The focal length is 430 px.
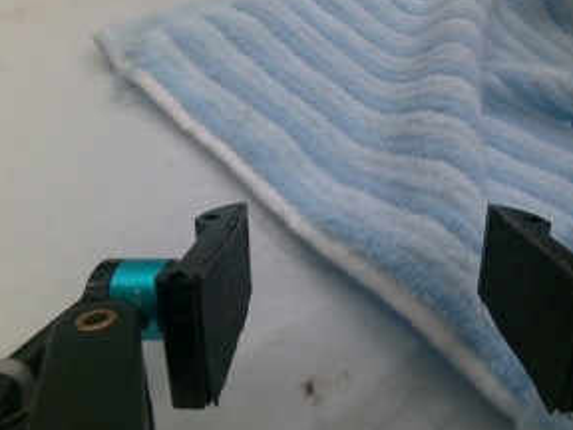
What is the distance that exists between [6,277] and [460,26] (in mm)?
197

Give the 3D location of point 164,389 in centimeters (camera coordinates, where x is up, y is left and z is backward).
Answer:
(-3.5, 2.4, -8.9)

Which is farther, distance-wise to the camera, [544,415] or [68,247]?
[68,247]

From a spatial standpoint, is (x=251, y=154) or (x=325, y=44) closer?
(x=251, y=154)

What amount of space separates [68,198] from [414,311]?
106 mm

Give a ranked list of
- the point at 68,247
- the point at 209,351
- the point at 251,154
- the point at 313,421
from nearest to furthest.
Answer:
the point at 209,351 → the point at 313,421 → the point at 68,247 → the point at 251,154

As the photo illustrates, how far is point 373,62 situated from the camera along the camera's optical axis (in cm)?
18.8

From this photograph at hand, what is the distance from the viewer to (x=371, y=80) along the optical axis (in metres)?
0.181

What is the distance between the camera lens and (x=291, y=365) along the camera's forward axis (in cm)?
11.1

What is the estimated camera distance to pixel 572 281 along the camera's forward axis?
67mm

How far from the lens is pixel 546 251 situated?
74 millimetres

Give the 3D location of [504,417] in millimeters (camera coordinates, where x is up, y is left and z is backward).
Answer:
(-50, -54, -102)

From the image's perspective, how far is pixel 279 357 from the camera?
11.2 centimetres

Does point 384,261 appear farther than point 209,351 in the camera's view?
Yes

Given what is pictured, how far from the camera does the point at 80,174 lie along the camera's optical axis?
5.46 inches

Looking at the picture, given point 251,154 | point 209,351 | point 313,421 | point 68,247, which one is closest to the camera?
point 209,351

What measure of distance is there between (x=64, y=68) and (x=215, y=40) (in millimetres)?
59

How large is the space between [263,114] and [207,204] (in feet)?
0.153

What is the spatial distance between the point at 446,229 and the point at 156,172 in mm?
92

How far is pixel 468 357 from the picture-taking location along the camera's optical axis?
0.112m

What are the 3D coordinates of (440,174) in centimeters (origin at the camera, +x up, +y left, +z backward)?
(1.3, -5.1, -13.7)

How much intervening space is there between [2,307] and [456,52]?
183mm

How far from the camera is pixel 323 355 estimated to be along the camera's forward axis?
0.371 feet
